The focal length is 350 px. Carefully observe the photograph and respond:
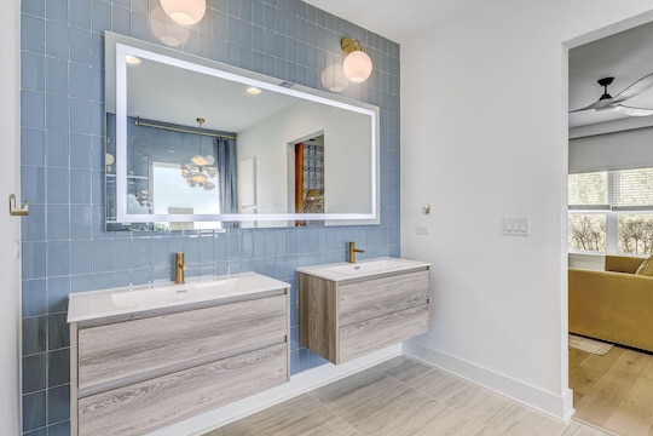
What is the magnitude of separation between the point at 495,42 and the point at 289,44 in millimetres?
1331

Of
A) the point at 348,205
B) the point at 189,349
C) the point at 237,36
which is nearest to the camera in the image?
the point at 189,349

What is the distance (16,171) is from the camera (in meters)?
1.41

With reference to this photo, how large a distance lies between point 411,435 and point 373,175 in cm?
175

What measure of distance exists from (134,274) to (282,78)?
56.2 inches

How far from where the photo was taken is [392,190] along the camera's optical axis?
9.42ft

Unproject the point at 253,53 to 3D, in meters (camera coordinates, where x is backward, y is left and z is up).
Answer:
(-2.16, 0.43, 0.97)

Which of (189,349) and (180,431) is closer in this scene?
(189,349)

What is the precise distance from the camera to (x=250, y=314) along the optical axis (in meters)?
1.67

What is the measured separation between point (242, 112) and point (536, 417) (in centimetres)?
247

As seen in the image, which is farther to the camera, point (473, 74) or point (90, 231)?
point (473, 74)

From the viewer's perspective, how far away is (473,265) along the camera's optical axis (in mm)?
2394

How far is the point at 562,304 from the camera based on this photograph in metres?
1.94

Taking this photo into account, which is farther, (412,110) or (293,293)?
(412,110)

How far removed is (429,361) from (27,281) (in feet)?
8.15

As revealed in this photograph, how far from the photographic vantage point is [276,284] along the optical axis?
1.82 metres

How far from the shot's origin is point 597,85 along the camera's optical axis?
3623 millimetres

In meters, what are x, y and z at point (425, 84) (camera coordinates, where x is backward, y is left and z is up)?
(-2.72, -0.77, 1.03)

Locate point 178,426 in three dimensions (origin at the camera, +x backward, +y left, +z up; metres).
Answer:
(-1.85, 0.76, -1.09)

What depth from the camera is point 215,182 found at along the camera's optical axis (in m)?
2.02

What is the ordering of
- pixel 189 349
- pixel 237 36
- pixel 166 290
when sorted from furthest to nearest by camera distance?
pixel 237 36 > pixel 166 290 > pixel 189 349

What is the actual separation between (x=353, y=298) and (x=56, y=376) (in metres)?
1.43

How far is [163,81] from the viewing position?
1.89m
